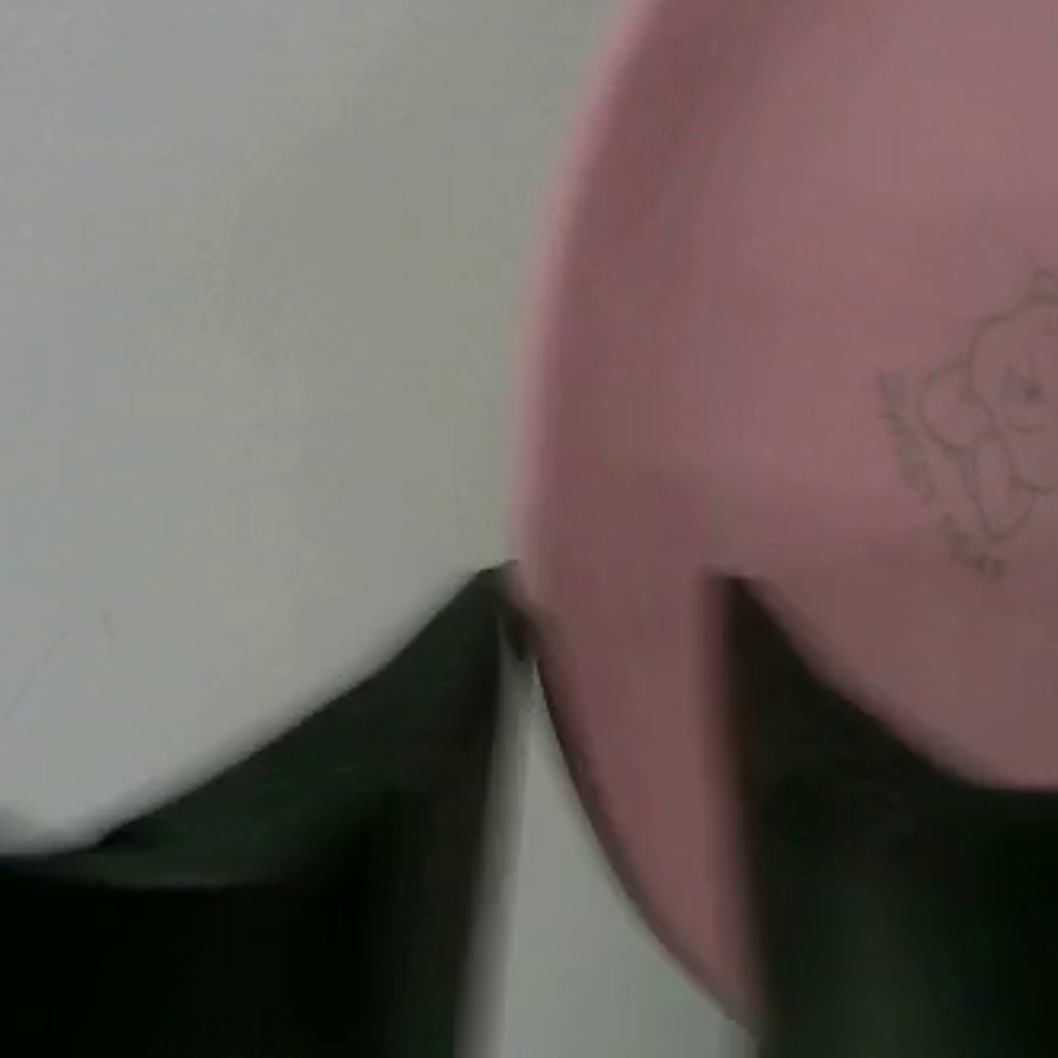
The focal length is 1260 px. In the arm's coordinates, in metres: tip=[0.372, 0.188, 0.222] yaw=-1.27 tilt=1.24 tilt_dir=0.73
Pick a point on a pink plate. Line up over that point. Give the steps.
Pink plate: at (890, 350)
Going straight down, the gripper lands at: (631, 601)
Gap right in the image ≈ 0.008 m
Gap up in the image ≈ 0.035 m
Image right, in the arm's axes = (cos(yaw), sin(yaw)) = (cos(-1.27), sin(-1.27)) = (0.296, -0.955)
Image up, in the arm's axes = (-sin(yaw), cos(yaw)) = (0.955, 0.296)
Move = gap right · image right + gap up · image up = 0.008 · (0.296, -0.955) + 0.035 · (0.955, 0.296) = (0.036, 0.003) m
New position = tip + move = (0.372, 0.188) + (0.036, 0.003) = (0.408, 0.191) m
Distance to move = √(0.036² + 0.003²) = 0.036 m
Lined up before the move (within 0.02 m)? 0.036 ≥ 0.02, so no
